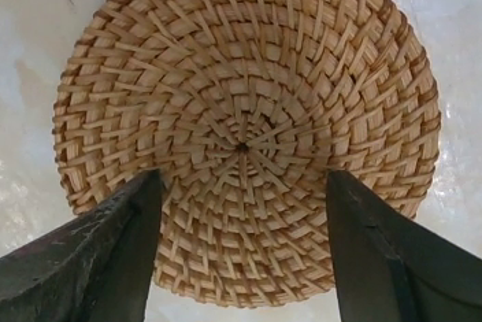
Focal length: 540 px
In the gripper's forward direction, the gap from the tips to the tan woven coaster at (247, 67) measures 18 mm.
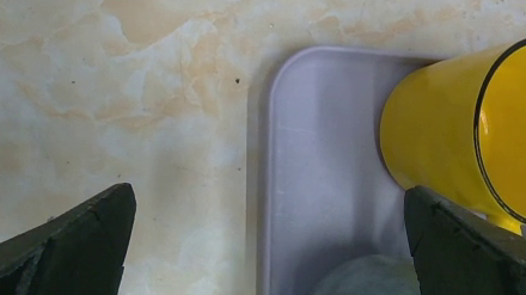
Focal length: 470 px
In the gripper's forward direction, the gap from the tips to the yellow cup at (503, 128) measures 105 mm.
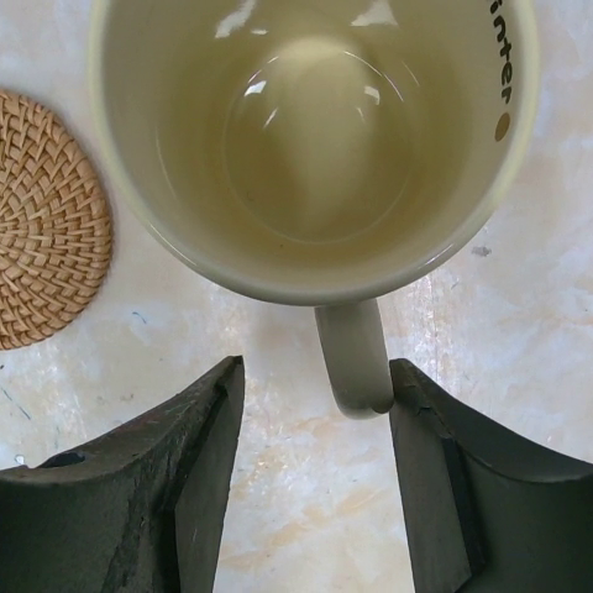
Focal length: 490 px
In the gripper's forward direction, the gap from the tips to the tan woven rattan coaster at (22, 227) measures 58 mm.
